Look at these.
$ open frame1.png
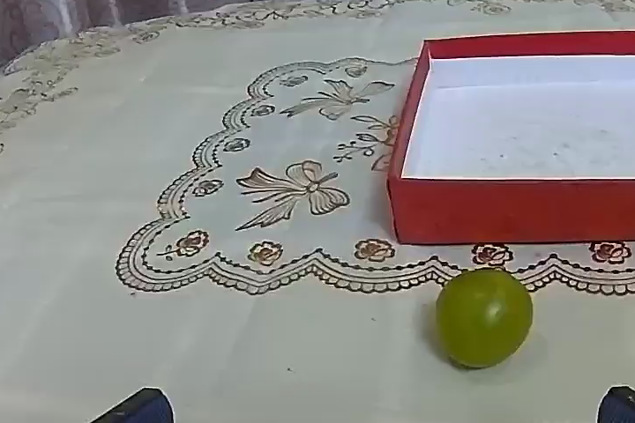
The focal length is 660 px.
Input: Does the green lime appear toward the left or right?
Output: right
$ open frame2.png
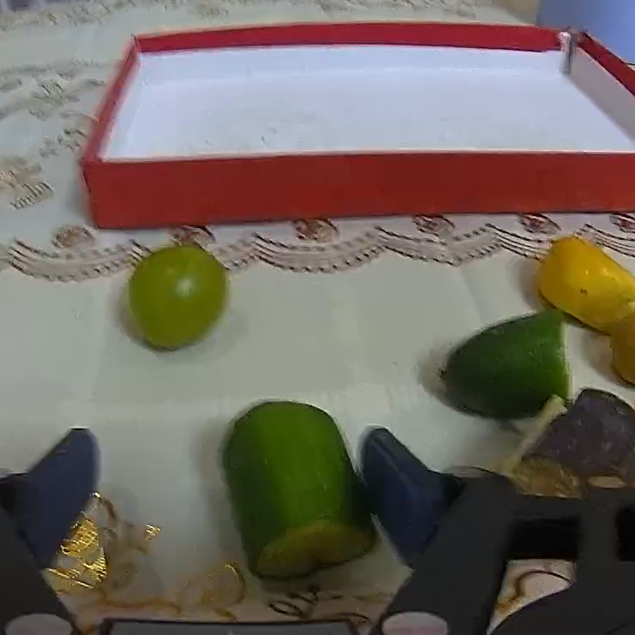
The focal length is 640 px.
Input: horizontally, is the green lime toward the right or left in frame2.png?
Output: left
